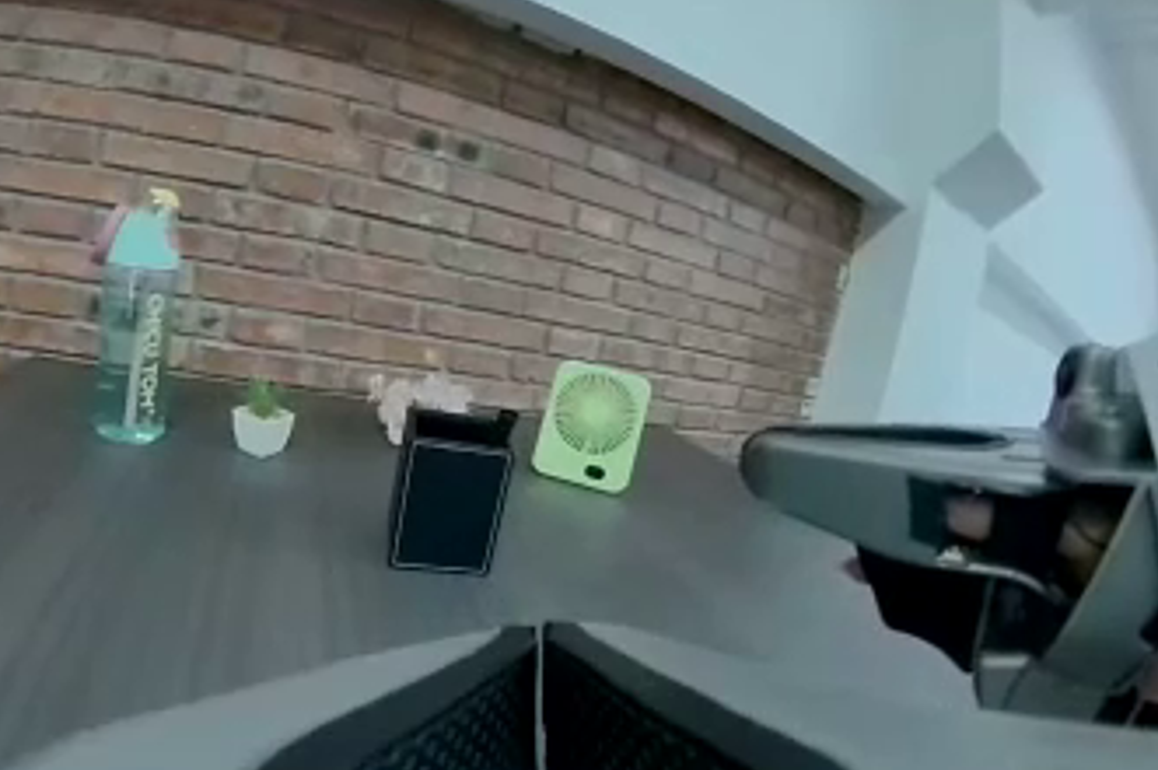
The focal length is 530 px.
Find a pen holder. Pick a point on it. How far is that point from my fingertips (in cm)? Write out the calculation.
Where the fingertips would meet: at (592, 611), depth ≈ 11.0 cm
Pen holder: at (453, 477), depth ≈ 42.4 cm
Ahead = object depth - fingertip depth = 42.4 - 11.0 = 31.4 cm
Right of the fingertips ≈ -9.3 cm
Down from the fingertips ≈ 3.7 cm
Total distance = sqrt(ahead^2 + right^2 + down^2) = sqrt(31.4^2 + (-9.3)^2 + 3.7^2) = 33.0 cm
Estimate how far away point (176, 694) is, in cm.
23.6
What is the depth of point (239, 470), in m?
0.517
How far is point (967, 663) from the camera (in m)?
0.156
